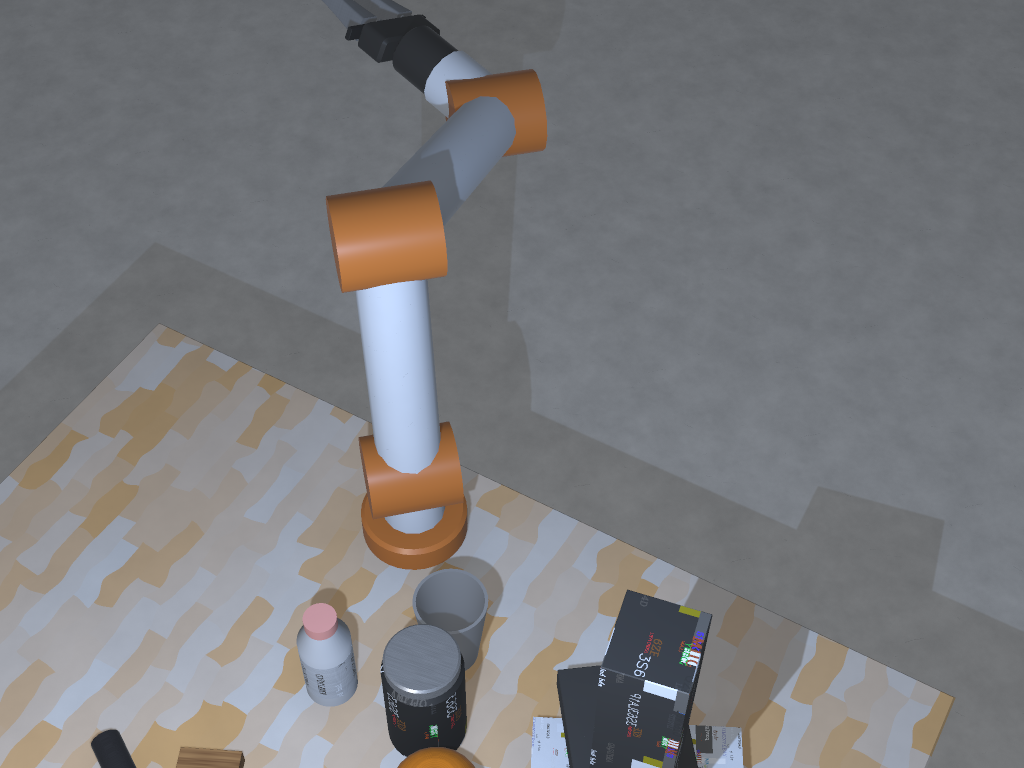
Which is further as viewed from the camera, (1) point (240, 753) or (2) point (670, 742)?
(1) point (240, 753)

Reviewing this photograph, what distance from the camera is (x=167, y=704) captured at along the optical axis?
1.330m

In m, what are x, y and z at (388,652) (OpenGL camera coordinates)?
(-0.105, -0.229, -1.215)

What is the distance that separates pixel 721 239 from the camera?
2622 millimetres

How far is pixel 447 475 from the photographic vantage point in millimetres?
1348

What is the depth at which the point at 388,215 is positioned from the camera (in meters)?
1.155

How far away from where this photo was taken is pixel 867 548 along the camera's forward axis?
7.193 ft

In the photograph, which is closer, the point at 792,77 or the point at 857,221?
the point at 857,221

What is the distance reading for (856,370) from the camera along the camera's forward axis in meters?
2.422

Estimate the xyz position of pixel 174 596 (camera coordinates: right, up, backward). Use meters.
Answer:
(-0.332, -0.209, -1.404)

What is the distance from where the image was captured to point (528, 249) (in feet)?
8.541

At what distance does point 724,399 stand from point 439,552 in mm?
1069

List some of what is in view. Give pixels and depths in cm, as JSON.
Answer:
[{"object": "bottle", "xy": [326, 656], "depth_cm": 126.3}, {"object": "box", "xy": [648, 683], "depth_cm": 103.8}]

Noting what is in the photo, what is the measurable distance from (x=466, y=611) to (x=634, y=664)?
33.4 cm

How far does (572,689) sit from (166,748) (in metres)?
0.374

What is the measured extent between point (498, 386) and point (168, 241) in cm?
69.5

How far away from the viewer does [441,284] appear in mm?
2546

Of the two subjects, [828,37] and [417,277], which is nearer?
[417,277]
